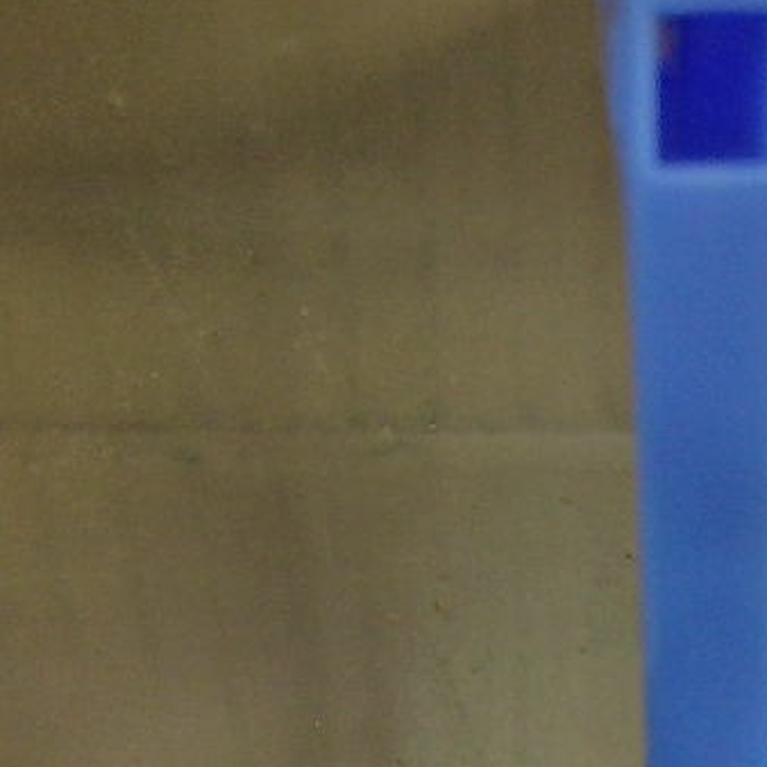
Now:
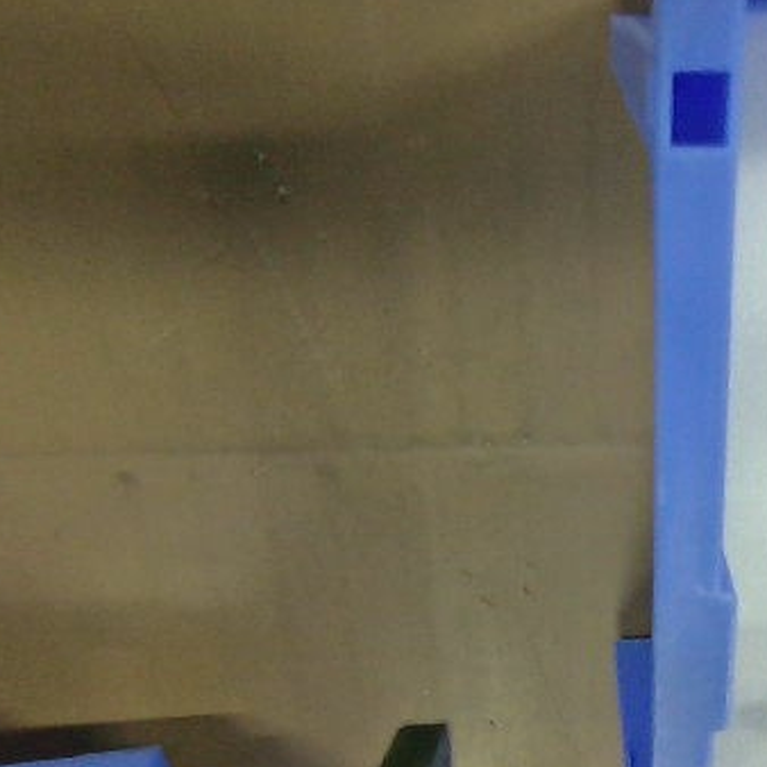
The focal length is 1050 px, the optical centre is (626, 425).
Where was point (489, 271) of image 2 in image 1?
[384, 212]
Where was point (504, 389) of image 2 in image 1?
[406, 361]
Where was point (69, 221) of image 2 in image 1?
out of view
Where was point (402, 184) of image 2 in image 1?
[273, 98]
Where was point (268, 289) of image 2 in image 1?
[110, 227]
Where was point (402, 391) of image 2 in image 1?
[280, 359]
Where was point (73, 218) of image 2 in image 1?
out of view
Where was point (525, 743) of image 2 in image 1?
out of view
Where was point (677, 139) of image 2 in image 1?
moved
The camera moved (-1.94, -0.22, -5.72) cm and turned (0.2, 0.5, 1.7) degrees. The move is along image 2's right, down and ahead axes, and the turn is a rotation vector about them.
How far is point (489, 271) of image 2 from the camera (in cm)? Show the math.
In image 1: (384, 212)
Lens distortion: small
With the camera's turn undone = (384, 212) rotated by (-0.2, -0.5, -1.7) degrees = (368, 223)
Disparity in x = 368 − 489 = -121 px
Pixels from centre = 368 − 626 = -258 px
Depth = (focal length × move right − pixels from centre × move ahead) / disparity = (1050 × (-1.94) − (-258) × (-5.72)) / (-121) = (-2037 − 1475.76) / (-121) = -3512.76 / (-121) = 29.0 cm
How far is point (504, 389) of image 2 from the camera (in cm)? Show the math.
In image 1: (406, 361)
Lens distortion: small
With the camera's turn undone = (406, 361) rotated by (-0.2, -0.5, -1.7) degrees = (395, 371)
Disparity in x = 395 − 504 = -109 px
Pixels from centre = 395 − 626 = -231 px
Depth = (focal length × move right − pixels from centre × move ahead) / disparity = (1050 × (-1.94) − (-231) × (-5.72)) / (-109) = (-2037 − 1321.32) / (-109) = -3358.32 / (-109) = 30.8 cm
